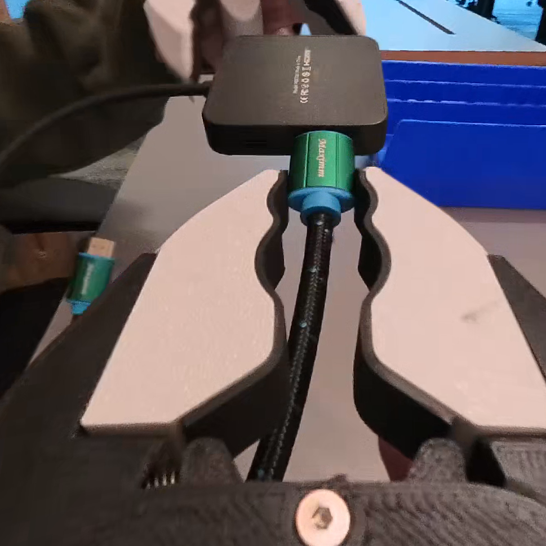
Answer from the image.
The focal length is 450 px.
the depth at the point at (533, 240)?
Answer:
0.421 metres
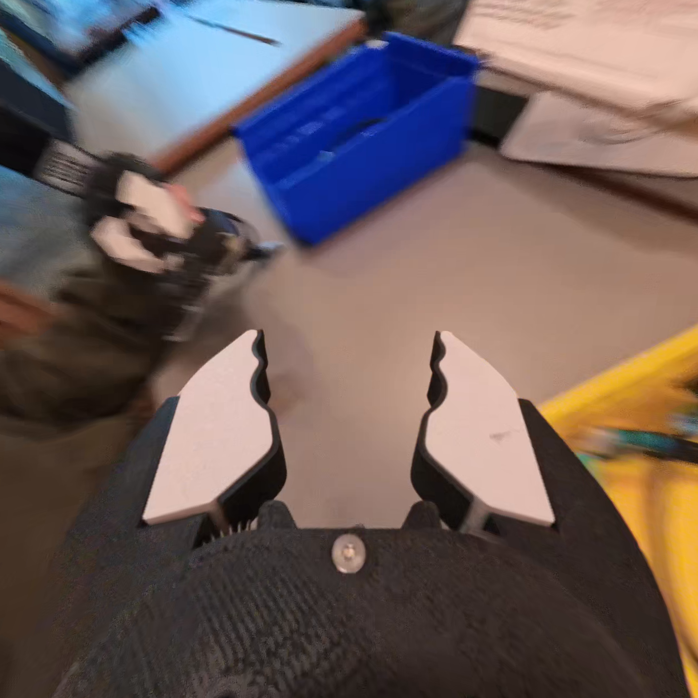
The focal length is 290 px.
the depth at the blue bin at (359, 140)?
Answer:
0.334 metres
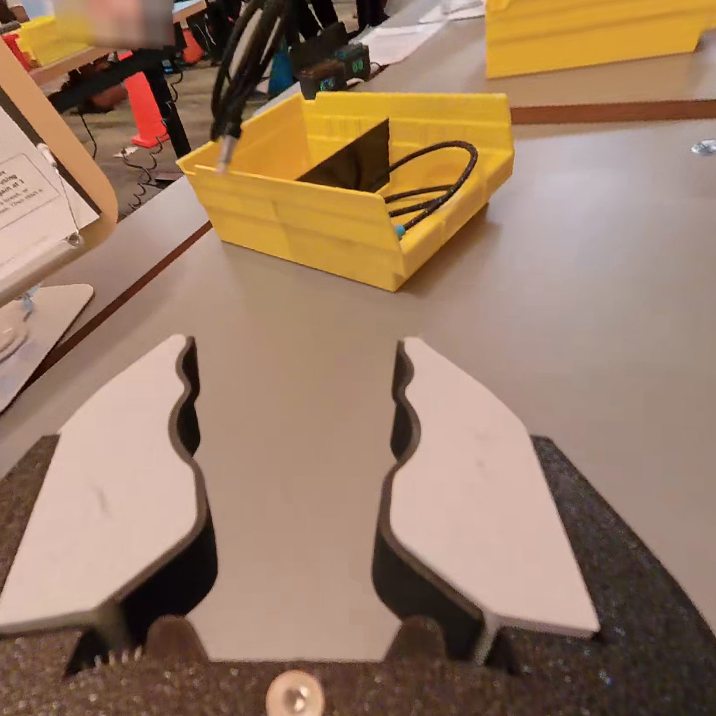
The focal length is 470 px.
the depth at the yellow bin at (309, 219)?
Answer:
0.451 metres
